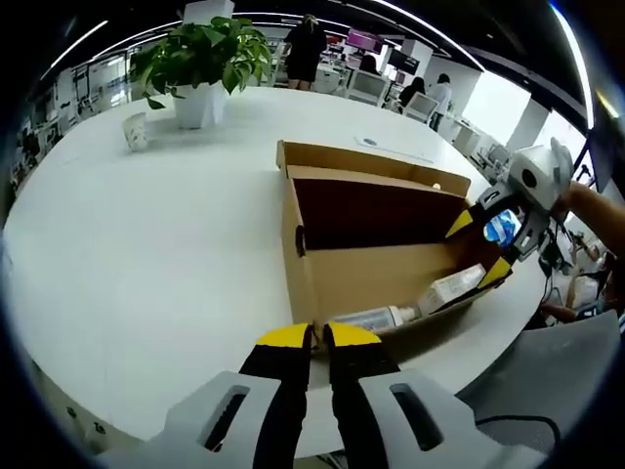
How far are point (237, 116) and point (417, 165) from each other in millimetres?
501

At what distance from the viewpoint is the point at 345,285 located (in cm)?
23.2

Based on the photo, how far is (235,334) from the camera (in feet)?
0.574

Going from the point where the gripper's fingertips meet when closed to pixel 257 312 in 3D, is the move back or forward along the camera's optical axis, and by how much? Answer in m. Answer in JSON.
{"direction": "forward", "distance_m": 0.072}

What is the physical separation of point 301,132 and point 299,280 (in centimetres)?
44.6

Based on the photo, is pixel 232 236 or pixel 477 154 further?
pixel 477 154

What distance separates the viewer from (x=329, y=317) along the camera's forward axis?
20.1cm

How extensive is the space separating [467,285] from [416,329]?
83 millimetres

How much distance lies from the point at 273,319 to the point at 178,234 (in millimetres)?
166

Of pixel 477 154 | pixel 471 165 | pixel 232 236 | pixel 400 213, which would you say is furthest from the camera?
pixel 477 154

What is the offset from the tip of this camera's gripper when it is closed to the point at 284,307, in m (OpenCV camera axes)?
(-0.034, 0.028, 0.082)

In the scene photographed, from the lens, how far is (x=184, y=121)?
1.282 ft

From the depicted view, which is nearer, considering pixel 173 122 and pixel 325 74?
pixel 173 122

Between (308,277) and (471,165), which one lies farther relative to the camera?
(471,165)

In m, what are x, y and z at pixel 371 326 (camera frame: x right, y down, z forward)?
(0.050, 0.090, 0.180)

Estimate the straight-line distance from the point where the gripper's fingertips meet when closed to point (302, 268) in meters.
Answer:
0.036

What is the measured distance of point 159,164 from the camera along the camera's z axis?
1.003 feet

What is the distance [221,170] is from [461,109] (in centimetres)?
621.6

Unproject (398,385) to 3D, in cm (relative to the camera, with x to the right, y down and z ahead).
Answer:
(2.7, 5.2, 5.3)

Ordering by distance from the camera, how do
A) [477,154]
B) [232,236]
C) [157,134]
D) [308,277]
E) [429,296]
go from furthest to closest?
[477,154], [157,134], [232,236], [429,296], [308,277]

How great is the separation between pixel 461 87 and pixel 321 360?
6539mm

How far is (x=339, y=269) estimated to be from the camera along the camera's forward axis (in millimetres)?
247

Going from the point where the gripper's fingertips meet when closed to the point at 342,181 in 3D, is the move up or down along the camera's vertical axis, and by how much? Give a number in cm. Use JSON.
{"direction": "up", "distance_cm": 10.6}

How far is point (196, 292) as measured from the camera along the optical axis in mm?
190

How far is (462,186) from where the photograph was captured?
0.294 metres

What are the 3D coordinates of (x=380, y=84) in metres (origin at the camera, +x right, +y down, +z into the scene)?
(0.760, -1.862, 2.023)

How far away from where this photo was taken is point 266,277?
0.733 ft
